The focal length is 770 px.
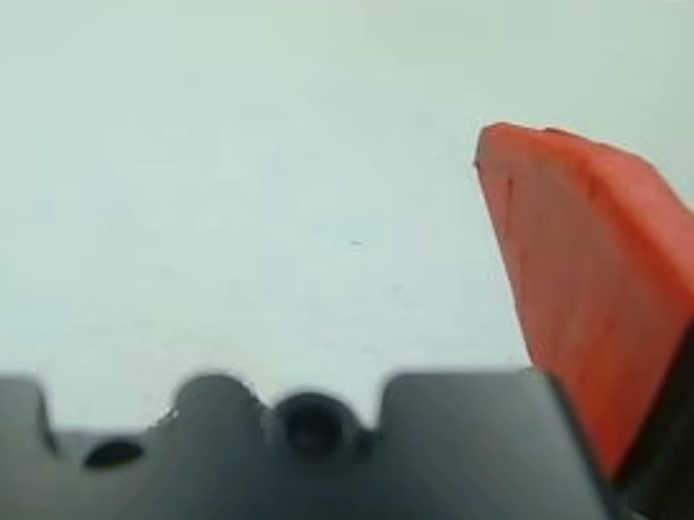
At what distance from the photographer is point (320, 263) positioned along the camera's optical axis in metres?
0.254

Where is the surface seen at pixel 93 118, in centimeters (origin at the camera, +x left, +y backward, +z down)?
(10.5, -30.5, -5.9)

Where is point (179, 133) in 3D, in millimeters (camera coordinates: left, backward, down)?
(68, -308, -52)

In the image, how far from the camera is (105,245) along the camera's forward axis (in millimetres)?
234

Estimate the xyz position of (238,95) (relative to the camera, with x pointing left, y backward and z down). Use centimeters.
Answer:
(5.0, -35.2, -7.7)

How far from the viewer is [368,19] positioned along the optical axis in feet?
1.615

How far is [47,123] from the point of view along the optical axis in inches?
11.60

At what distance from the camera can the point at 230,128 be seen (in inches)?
12.70

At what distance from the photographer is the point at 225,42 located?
0.411m

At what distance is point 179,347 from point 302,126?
160 mm

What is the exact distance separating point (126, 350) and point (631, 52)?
1.437ft

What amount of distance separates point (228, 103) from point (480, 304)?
0.510 feet

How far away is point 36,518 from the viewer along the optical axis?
5.1 cm

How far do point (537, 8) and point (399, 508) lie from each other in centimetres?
58.1

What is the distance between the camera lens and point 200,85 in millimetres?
357

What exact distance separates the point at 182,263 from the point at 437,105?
19.5 cm

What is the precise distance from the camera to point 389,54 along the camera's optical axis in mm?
441
